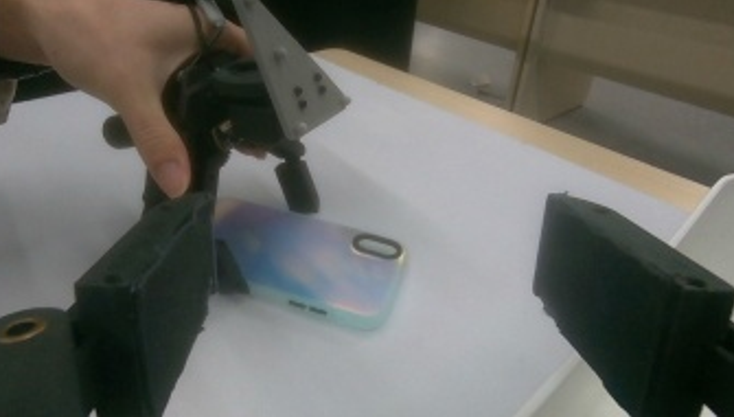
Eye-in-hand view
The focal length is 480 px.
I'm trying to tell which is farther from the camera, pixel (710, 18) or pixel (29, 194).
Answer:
pixel (710, 18)
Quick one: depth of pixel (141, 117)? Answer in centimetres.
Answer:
22.1 centimeters
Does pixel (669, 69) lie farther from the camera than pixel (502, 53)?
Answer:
no
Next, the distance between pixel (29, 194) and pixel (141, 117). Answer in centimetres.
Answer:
20.5 centimeters
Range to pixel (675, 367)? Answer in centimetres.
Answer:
7.3 centimeters
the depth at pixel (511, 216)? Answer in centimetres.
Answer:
37.1 centimeters
